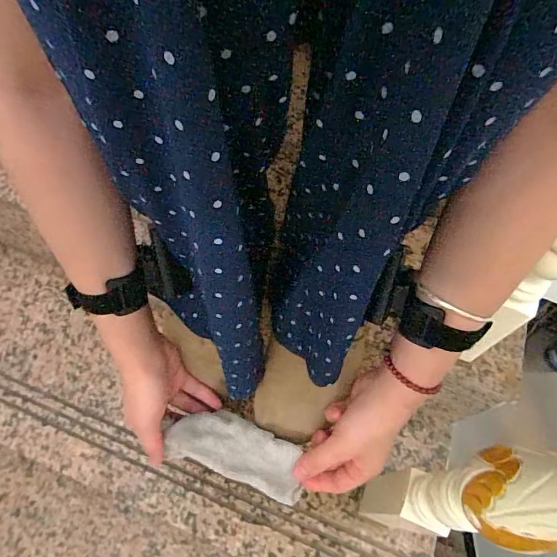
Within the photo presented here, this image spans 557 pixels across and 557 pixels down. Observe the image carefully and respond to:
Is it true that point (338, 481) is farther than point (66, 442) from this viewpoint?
No

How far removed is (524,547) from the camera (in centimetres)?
22.3

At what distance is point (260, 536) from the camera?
19.57 inches

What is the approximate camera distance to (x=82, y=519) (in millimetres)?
644

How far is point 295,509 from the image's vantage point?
1.682 feet

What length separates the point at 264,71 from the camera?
23.8 cm

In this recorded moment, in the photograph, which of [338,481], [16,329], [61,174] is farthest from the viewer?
[16,329]

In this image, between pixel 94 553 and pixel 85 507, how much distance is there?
0.07 meters

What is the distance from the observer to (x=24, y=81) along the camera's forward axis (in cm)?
22.8

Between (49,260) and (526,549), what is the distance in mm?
704

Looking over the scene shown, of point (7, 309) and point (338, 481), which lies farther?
point (7, 309)

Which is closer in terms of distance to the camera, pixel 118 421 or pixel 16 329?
pixel 118 421

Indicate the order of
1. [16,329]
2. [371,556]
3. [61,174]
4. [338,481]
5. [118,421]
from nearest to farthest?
[61,174], [338,481], [371,556], [118,421], [16,329]

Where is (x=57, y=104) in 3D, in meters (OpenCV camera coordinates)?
(-0.134, -0.105, 0.242)

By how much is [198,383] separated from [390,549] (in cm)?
31.7

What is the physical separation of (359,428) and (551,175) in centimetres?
24.3

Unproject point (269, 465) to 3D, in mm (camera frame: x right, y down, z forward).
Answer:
(-9, 183, 392)

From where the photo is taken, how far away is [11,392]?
1.860 ft

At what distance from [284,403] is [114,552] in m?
0.46

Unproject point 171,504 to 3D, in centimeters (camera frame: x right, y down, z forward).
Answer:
(-13.6, 28.7, 50.9)

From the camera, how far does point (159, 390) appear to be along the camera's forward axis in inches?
15.15

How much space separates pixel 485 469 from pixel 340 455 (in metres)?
0.15

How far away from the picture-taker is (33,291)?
64.4 cm
